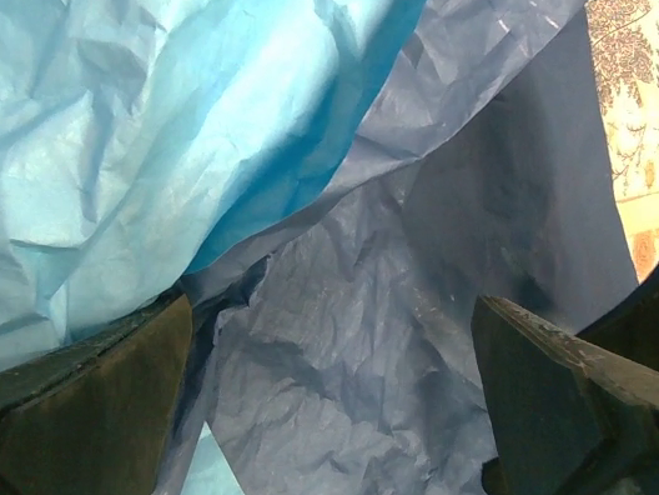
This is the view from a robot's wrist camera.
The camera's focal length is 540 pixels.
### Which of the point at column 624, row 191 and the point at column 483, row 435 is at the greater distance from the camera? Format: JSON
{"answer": "point at column 624, row 191"}

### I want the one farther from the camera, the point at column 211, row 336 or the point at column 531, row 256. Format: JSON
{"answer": "point at column 531, row 256"}

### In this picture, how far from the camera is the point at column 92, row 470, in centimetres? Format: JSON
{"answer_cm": 9.3}

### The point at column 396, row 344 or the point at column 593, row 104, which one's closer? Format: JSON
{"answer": "point at column 396, row 344"}

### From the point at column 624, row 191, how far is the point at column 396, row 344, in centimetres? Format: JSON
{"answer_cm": 23.2}

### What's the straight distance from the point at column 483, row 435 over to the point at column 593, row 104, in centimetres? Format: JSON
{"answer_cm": 20.7}

